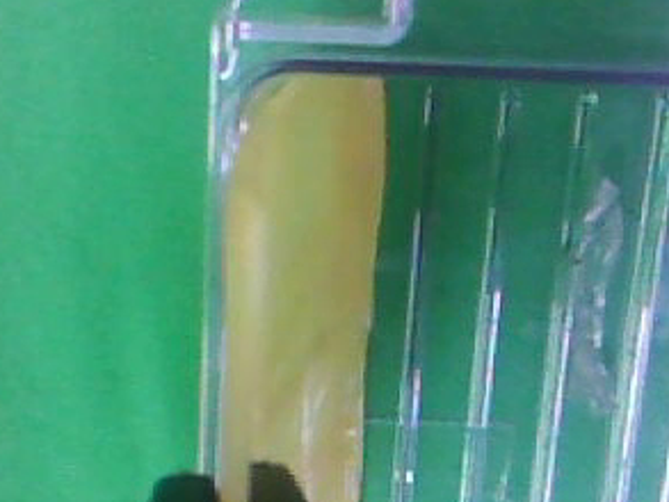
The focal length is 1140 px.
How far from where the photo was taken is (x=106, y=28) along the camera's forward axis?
0.583ft

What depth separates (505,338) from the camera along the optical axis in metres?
0.191

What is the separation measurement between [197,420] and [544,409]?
0.058 meters

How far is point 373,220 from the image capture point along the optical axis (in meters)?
0.180

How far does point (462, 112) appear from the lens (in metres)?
0.180

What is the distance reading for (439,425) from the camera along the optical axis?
195 mm

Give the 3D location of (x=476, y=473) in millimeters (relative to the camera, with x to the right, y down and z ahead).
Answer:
(24, 38, 198)

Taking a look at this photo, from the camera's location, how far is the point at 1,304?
19.1 cm

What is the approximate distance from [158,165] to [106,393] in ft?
0.139

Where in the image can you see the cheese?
[302,274]

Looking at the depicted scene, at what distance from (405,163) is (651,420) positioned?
5.9 cm

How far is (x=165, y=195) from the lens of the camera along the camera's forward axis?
18.5 cm

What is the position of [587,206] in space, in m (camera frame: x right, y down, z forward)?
(0.039, -0.007, 0.184)

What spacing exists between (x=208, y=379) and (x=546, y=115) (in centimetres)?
7.0

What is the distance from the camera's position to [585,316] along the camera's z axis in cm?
19.0
